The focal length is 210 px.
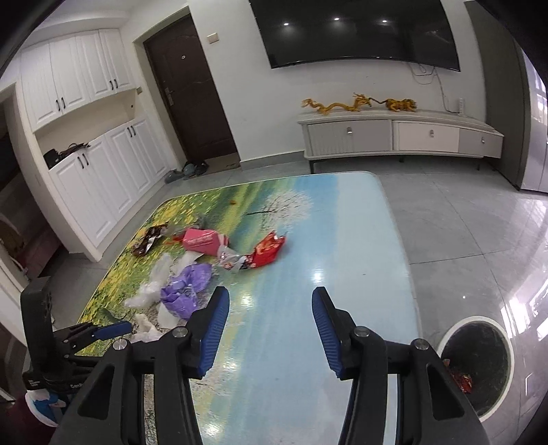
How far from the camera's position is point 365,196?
341 mm

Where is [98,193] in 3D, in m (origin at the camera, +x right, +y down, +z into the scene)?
(-1.551, -0.409, 1.398)

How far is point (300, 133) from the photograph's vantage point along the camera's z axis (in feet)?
4.976

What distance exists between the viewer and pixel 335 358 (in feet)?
0.233

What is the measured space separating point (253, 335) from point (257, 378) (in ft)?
0.162

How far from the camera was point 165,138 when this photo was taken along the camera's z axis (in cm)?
209.4

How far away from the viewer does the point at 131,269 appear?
367 millimetres

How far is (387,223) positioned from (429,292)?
56.1cm

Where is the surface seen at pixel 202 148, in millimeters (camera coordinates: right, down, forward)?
(-846, -1128, 2362)

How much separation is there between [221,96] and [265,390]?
183.6 centimetres

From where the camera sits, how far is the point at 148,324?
0.741 feet

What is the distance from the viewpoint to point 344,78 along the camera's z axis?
1125mm

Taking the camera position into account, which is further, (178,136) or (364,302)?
(178,136)

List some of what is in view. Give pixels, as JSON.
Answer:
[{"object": "bin", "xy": [476, 322]}]

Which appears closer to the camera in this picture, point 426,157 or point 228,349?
point 228,349

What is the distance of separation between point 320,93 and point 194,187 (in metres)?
1.399

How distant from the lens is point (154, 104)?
1.826 metres
